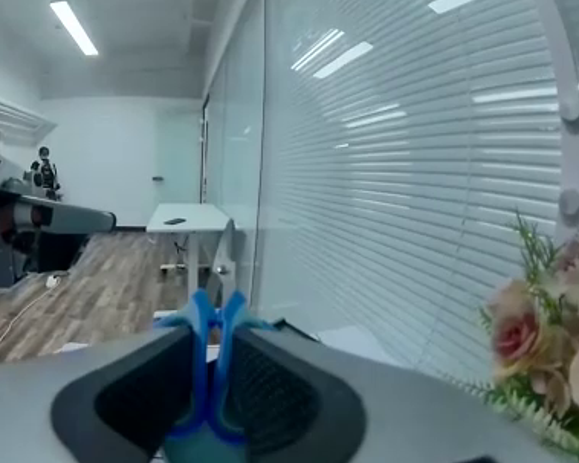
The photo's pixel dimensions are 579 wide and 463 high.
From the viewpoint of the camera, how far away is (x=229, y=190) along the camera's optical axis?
1841 millimetres

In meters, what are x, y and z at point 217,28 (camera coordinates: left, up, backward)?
(0.700, 2.494, -2.119)

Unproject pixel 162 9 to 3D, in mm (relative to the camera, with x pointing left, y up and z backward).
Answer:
(1499, 3100, -2014)

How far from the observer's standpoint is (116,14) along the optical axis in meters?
1.777

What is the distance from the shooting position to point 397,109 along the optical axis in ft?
1.541

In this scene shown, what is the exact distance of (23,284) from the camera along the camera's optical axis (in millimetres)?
1278

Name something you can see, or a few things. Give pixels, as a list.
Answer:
- handles (211, 349)

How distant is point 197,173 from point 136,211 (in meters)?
1.412

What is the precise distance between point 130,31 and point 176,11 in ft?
3.033

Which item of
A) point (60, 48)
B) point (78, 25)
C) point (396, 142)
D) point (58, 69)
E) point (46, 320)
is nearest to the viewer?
point (396, 142)

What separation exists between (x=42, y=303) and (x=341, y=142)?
246.5cm

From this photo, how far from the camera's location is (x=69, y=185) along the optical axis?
9.426ft

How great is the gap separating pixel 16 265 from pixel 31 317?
6.538 feet

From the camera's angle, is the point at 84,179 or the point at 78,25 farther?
the point at 84,179

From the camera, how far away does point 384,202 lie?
0.536 m

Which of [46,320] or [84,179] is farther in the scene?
[84,179]

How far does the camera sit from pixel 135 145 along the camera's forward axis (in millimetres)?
3343

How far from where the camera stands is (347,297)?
642 millimetres
